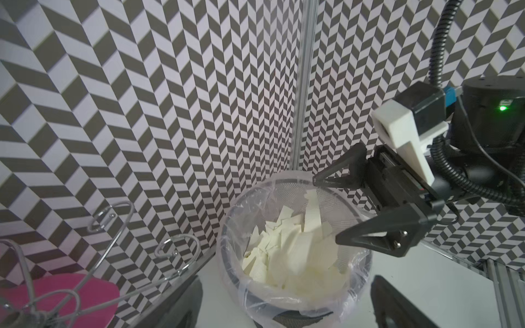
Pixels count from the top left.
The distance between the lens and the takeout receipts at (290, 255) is 0.36 m.
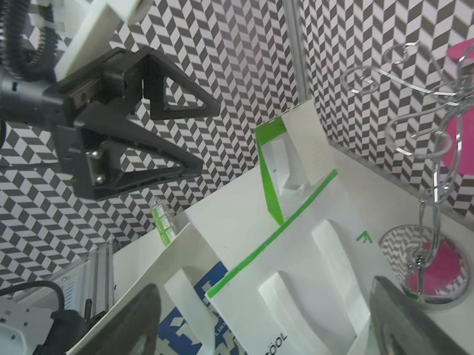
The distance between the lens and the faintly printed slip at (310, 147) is 0.47 m.
